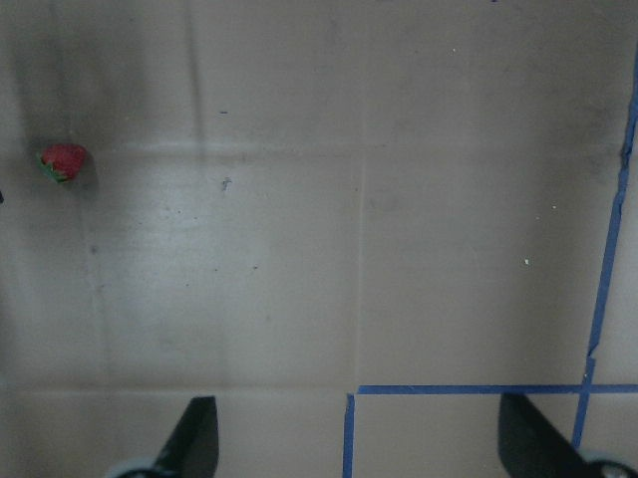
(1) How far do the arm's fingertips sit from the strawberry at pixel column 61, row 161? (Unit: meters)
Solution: 0.34
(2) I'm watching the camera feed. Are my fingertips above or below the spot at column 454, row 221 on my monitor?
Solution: below
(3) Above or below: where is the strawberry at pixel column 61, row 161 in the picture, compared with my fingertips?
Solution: above
